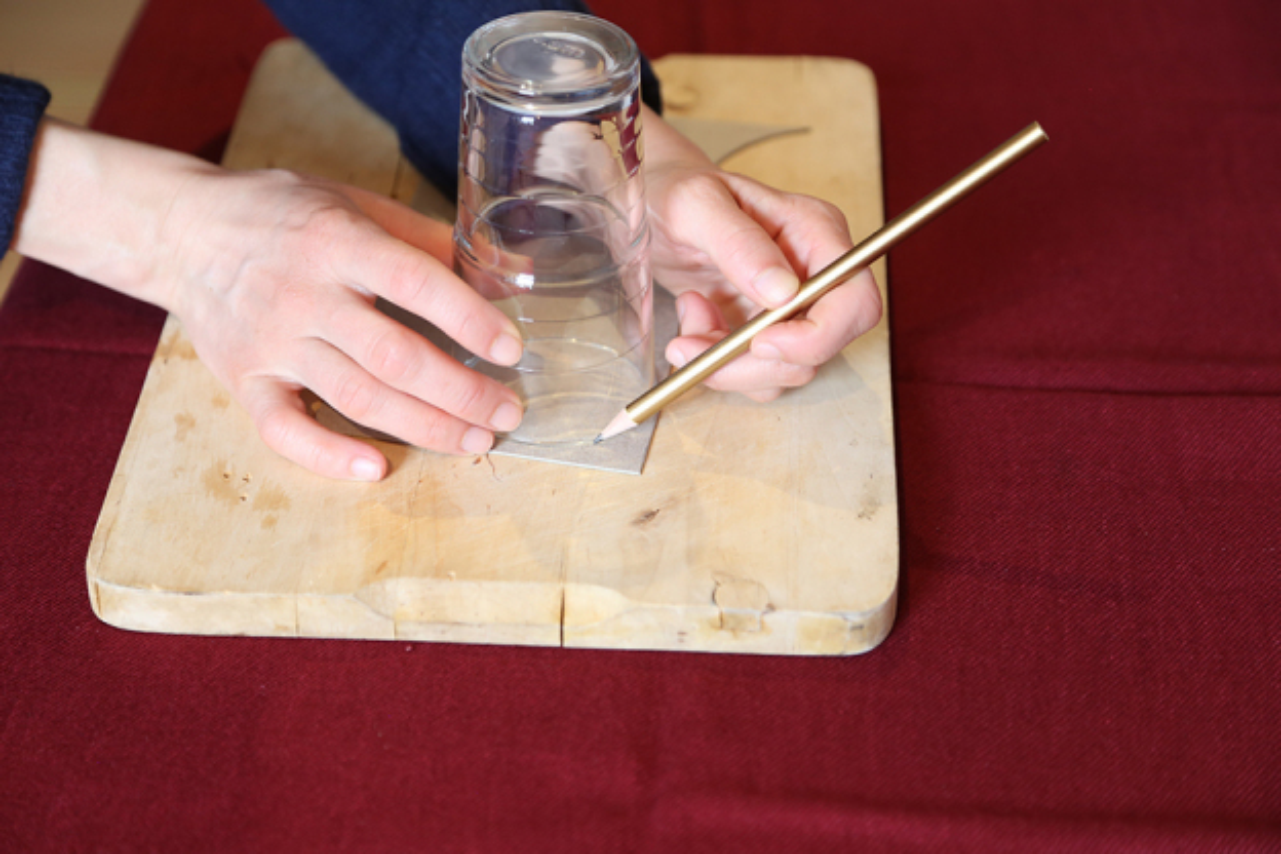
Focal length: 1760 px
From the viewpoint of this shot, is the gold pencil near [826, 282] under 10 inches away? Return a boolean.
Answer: false
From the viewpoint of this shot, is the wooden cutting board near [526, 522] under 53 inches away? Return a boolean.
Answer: true
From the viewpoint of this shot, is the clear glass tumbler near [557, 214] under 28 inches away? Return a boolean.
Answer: true
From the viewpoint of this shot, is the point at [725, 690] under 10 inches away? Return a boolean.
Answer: false
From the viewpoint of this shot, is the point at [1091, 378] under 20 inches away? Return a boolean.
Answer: false
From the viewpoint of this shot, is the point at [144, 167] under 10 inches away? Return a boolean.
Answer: false
